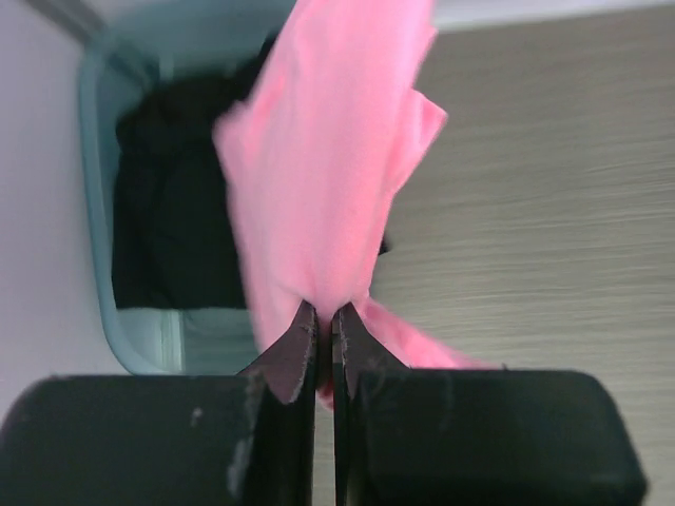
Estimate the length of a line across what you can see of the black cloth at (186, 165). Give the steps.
True size ≈ 22.4 cm
Endpoints: (171, 308), (196, 76)
Size in pixels = √((196 − 171)² + (308 − 76)²) = 233 px
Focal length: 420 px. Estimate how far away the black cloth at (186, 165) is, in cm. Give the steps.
Depth = focal length × true size / size in pixels = 420 × 22.4 / 233 = 40.4 cm
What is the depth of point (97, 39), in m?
0.397
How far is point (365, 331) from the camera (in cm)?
10.9
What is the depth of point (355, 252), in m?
0.134
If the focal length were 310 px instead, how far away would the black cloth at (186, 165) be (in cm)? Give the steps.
Depth = focal length × true size / size in pixels = 310 × 22.4 / 233 = 29.8 cm
